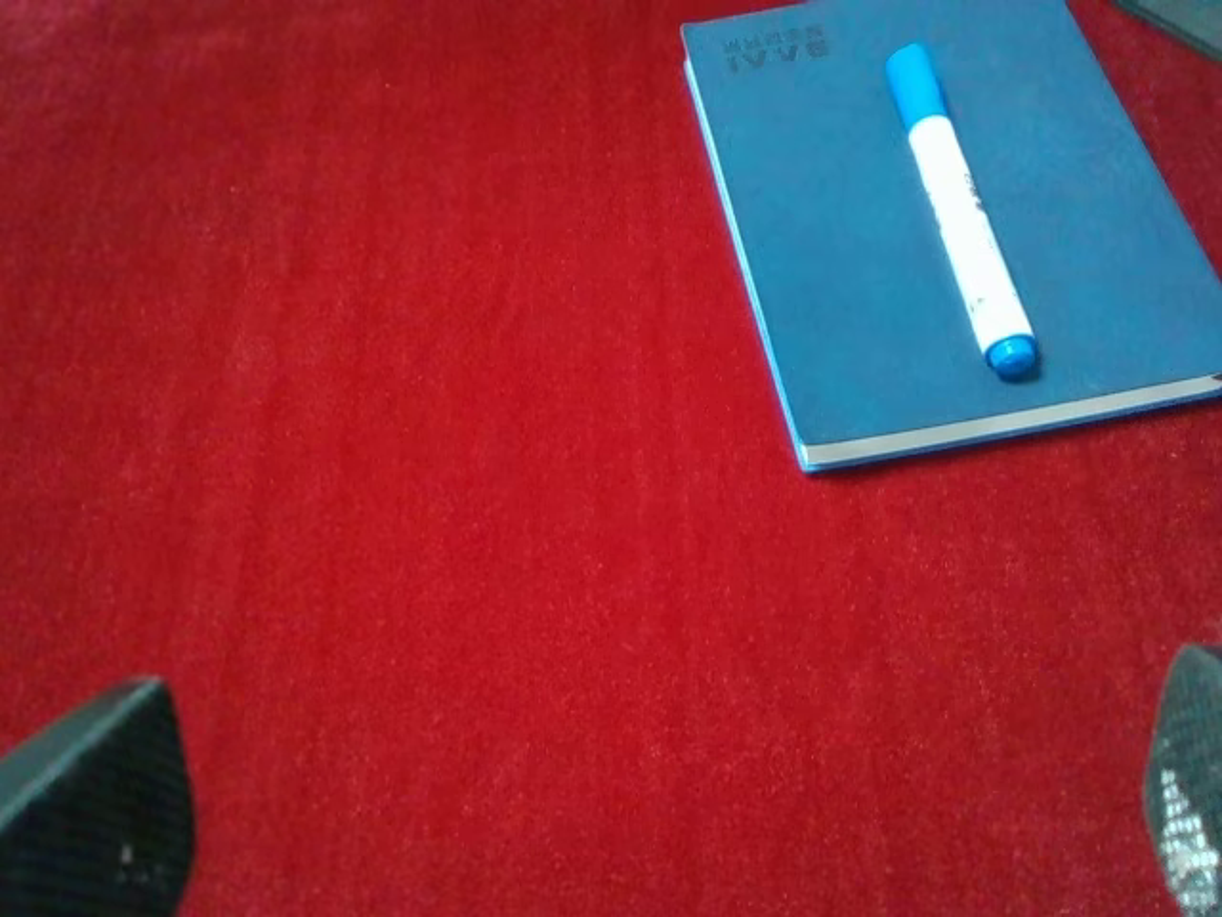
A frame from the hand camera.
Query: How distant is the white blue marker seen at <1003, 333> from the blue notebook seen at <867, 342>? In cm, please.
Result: 4.4
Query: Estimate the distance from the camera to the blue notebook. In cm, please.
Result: 39.4
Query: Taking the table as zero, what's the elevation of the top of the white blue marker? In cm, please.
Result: 3.1
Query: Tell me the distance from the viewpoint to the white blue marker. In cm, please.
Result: 37.5
